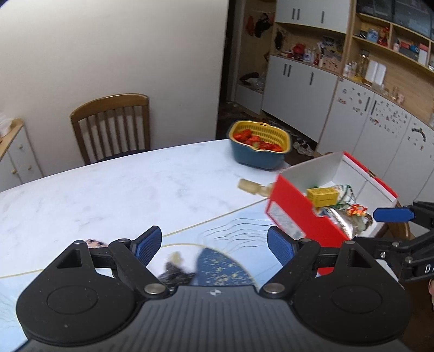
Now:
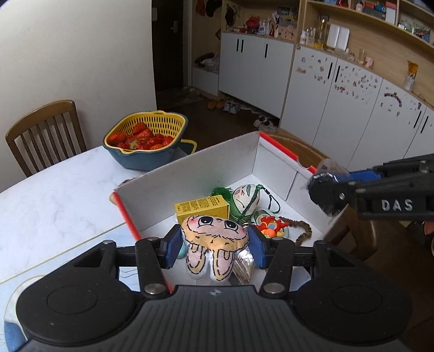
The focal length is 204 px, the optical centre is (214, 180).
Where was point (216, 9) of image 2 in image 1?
[264, 31]
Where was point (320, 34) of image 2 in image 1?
[360, 68]
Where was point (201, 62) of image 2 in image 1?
[246, 81]
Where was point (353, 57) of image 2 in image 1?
[387, 93]
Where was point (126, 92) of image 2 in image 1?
[193, 98]
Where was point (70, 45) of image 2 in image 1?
[150, 44]
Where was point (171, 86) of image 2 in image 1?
hidden
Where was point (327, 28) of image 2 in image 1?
[366, 63]
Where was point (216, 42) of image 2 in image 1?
[262, 63]
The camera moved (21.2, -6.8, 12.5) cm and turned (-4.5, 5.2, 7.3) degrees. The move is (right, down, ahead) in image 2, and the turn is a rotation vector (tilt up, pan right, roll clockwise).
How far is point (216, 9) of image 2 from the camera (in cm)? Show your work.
Match in image 1: (264, 31)
Lens distortion: too large to triangulate
Depth ≈ 209.0 cm
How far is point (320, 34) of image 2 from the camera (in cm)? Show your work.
Match in image 1: (360, 68)
Lens distortion: too large to triangulate
Depth ≈ 133.1 cm
